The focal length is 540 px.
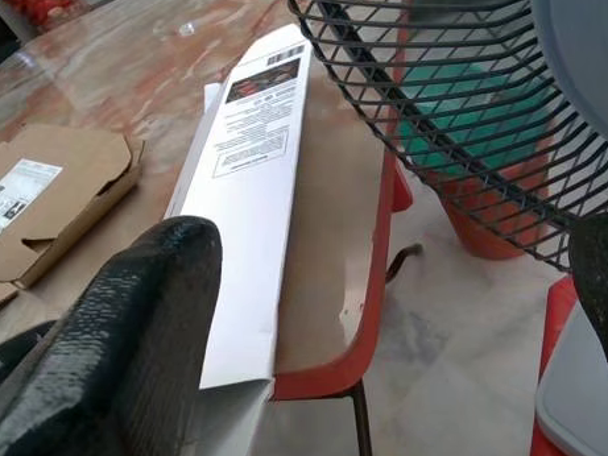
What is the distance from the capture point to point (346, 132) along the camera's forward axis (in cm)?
30.1

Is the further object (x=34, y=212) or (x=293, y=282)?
(x=34, y=212)

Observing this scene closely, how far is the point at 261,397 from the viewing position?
17.2cm

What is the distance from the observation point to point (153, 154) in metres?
0.397

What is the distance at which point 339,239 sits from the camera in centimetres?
24.2

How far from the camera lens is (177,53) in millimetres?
555

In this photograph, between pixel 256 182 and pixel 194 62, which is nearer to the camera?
pixel 256 182

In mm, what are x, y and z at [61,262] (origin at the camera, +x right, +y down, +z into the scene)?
(-154, 22, 341)

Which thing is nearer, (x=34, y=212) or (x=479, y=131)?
(x=479, y=131)

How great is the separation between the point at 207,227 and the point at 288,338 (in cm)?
12.5

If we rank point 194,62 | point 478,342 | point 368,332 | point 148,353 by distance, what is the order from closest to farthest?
point 148,353 → point 368,332 → point 194,62 → point 478,342

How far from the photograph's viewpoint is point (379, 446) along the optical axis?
0.917 m

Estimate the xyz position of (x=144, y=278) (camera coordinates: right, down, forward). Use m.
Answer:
(-0.021, 0.007, 0.071)

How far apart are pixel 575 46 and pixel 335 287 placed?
0.145 m

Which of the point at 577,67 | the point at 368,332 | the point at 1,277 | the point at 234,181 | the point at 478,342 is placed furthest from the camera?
the point at 478,342

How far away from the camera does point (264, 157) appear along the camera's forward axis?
0.892ft

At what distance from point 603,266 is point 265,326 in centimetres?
12.5

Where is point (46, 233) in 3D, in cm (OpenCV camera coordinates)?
(-16.7, 0.4, 35.0)

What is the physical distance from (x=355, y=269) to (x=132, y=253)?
6.04 inches

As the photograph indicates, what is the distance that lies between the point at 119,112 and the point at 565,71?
0.458 meters

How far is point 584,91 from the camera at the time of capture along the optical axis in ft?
0.328

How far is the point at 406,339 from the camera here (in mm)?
1037

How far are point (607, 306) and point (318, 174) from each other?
0.679 ft
